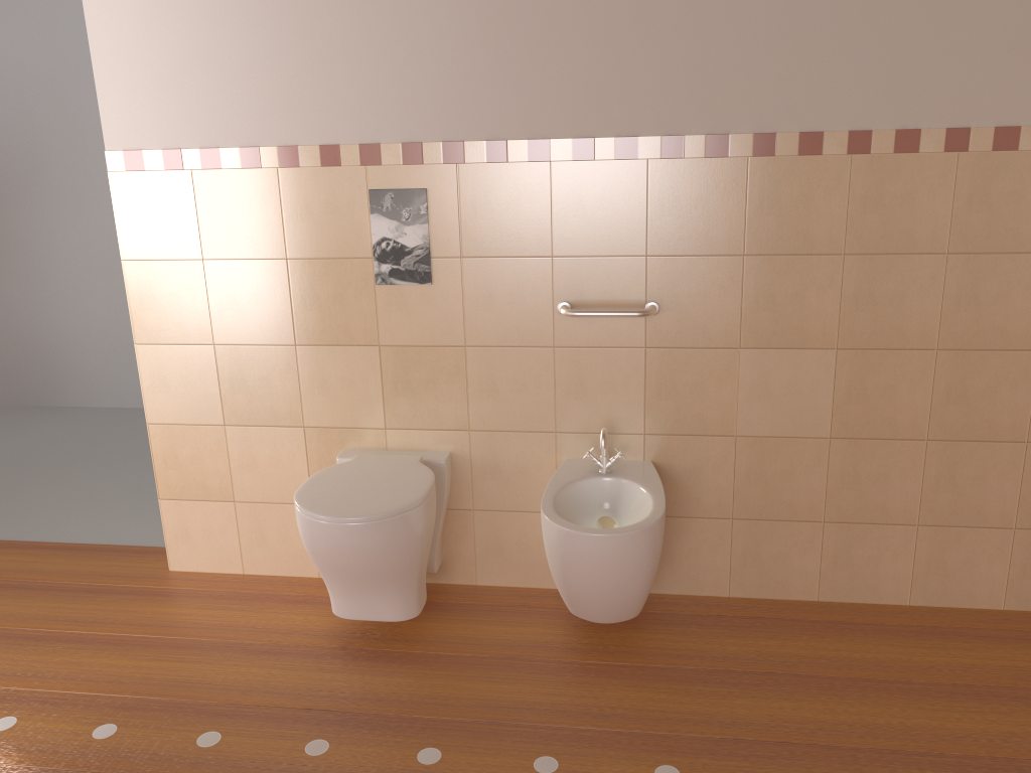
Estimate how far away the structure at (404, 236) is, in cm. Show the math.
Edges: (397, 189), (402, 284)
Actual size ≈ 27.7 cm
Apparent size = sqrt((402 - 397)^2 + (284 - 189)^2) = 95 px
Focal length ≈ 890 px
Depth = focal length * actual size / apparent size = 890 * 27.7 / 95 = 259.5 cm
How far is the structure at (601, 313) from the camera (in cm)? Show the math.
Edges: (556, 309), (659, 309)
Actual size ≈ 29.1 cm
Apparent size = 659 - 556 = 103 px
Depth = focal length * actual size / apparent size = 890 * 29.1 / 103 = 251.4 cm
